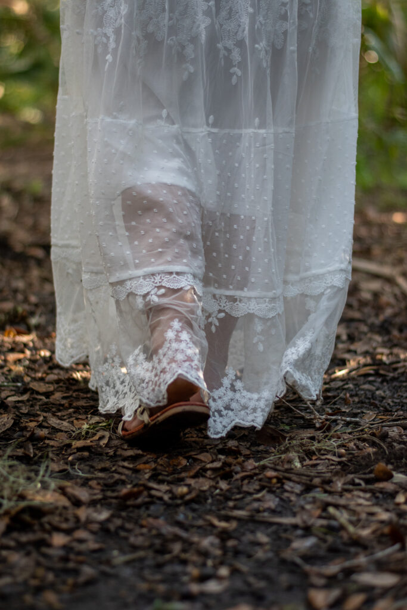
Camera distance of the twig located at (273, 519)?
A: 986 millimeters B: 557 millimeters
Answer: A
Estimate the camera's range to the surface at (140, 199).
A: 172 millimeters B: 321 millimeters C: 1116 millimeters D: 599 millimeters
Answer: C
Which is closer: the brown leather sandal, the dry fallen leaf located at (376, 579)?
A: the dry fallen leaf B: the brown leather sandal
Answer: A
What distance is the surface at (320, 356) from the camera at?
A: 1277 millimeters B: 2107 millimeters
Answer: A
